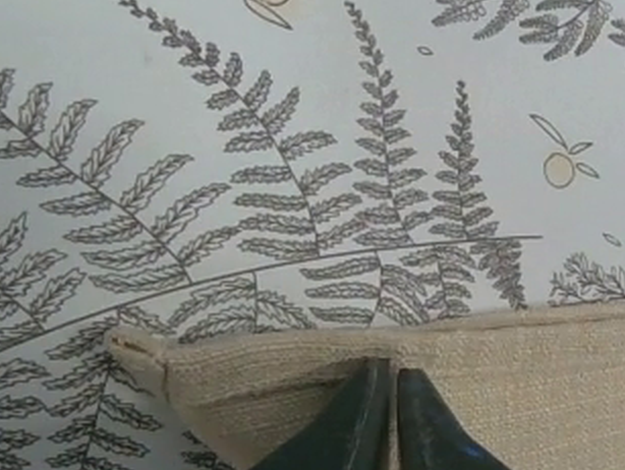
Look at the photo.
[request] what is distance between the spot at x=90, y=434 and the spot at x=241, y=361
Answer in mm. Roughly is fine.
[reply] 27 millimetres
[request] Is the spot at x=241, y=361 located more distant from the camera compared to the spot at x=544, y=283? (Y/N)
[reply] N
[request] What is the true 3D distance from the spot at x=226, y=239 to the spot at x=544, y=283 (mm)? Roughly is fine.
[reply] 72 millimetres
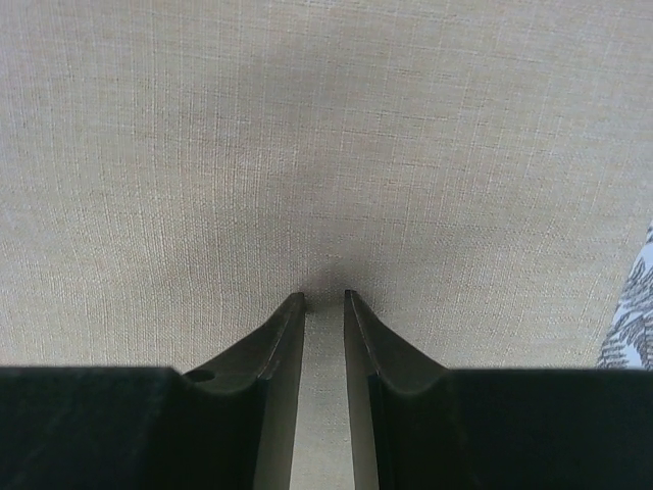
[request] what is distance between the spot at x=481, y=302 and the spot at x=74, y=346
Answer in mm. Roughly is fine.
[reply] 160 millimetres
[request] Is the spot at x=314, y=88 located more distant from the camera compared to the spot at x=74, y=346? (Y/N)
[reply] N
[request] What is the true 3D distance from the spot at x=167, y=302 to the spot at x=257, y=195 (mm)? Roughly is fine.
[reply] 55 millimetres
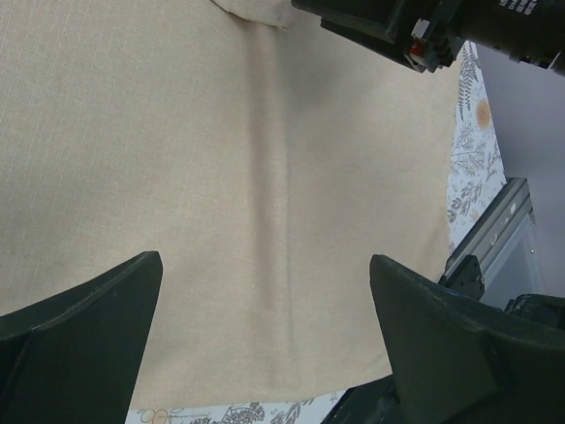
[request] what is distance between the spot at x=340, y=407 and the spot at x=198, y=180
Answer in mm. Roughly is fine.
[reply] 276 millimetres
[request] Is the spot at x=198, y=180 located more distant from the camera compared to the spot at x=296, y=208? (Y/N)
[reply] N
[request] What is the true 3D distance from the spot at x=83, y=403 to the spot at x=27, y=45 (mm)? Roughly is fine.
[reply] 207 millimetres
